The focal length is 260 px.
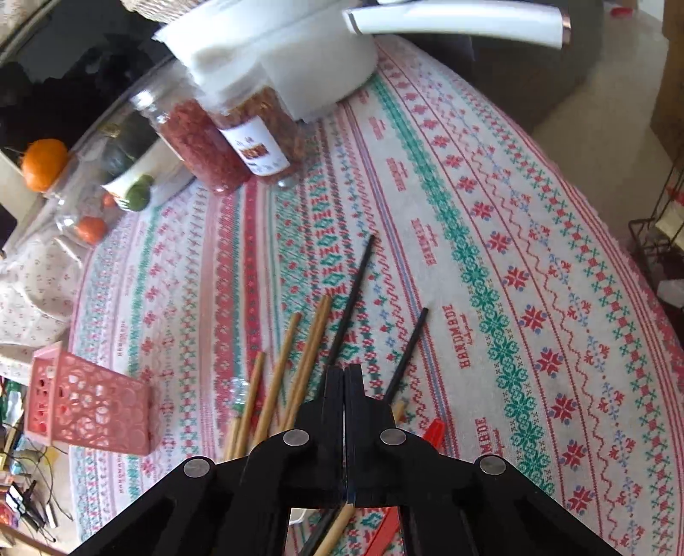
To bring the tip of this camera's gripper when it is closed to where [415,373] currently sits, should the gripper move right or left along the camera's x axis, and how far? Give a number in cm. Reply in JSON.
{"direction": "right", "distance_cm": 4.1}

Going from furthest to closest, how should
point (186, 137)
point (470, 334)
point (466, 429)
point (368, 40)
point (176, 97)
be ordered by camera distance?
point (368, 40) > point (186, 137) > point (176, 97) > point (470, 334) > point (466, 429)

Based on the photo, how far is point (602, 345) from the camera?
5.50 inches

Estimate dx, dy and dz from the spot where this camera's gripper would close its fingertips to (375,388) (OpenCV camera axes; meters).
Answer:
(0.018, 0.024, 0.053)

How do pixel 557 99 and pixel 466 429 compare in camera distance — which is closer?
pixel 466 429

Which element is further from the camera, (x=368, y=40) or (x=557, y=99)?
(x=557, y=99)

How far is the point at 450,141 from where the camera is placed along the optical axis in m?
0.249

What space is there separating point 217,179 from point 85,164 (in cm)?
26.7

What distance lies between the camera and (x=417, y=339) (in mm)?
187

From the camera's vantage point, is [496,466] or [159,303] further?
[159,303]

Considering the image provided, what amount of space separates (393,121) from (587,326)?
0.825 feet

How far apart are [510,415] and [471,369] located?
0.119ft

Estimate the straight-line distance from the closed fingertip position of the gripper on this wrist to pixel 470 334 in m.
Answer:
0.089

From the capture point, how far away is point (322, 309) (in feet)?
0.698

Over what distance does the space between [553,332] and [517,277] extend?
4.3cm

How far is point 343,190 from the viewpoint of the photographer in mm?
262

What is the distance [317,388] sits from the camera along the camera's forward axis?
19.1cm

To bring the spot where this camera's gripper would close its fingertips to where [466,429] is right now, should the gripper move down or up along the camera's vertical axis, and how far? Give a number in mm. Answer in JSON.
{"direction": "down", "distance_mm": 42}

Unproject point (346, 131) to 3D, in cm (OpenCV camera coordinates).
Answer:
(0.2, -16.1, 29.8)

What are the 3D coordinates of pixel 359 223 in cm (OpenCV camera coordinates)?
(1.2, -5.0, 24.1)

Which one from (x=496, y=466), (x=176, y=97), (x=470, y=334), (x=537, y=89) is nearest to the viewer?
(x=496, y=466)

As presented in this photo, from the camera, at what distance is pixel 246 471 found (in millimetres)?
62

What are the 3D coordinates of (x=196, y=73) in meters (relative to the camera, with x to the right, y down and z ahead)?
(-0.140, -0.204, 0.226)

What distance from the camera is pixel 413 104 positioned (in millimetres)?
287

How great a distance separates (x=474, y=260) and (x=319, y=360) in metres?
0.122

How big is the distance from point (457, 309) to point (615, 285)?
0.375 ft

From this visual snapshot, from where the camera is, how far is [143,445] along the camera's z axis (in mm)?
208
